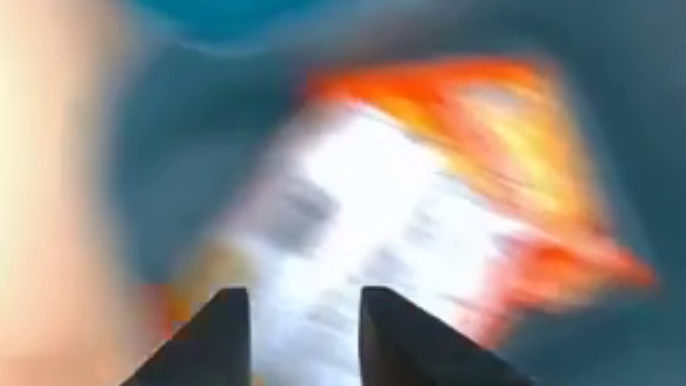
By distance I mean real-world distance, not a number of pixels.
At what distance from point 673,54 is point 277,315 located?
20.9 cm

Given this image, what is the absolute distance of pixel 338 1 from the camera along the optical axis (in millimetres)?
370

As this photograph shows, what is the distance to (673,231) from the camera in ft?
1.237

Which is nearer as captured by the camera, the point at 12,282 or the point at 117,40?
the point at 12,282

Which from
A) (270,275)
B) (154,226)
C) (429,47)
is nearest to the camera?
(270,275)

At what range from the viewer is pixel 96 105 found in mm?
319

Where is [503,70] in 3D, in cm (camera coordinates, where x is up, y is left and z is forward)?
(5.7, -7.3, 36.5)

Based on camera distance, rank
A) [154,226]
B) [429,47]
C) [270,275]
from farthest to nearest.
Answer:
[429,47], [154,226], [270,275]

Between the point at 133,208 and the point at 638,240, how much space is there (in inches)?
9.66

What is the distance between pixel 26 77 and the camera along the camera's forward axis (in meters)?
0.311

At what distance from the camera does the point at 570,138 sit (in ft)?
1.173

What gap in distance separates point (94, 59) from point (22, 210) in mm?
74

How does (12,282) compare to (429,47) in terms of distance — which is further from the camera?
(429,47)

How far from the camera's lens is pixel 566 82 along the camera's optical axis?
374 mm

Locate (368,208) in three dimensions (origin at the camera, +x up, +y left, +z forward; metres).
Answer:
(-0.006, -0.009, 0.293)

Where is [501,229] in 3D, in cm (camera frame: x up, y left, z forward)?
(-1.3, -5.8, 29.2)

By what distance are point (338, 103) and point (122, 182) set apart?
0.098 meters

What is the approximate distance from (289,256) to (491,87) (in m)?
0.134

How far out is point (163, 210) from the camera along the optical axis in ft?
1.040

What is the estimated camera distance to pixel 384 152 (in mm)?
306

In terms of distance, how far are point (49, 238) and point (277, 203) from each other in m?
0.098

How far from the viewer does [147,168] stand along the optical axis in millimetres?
318
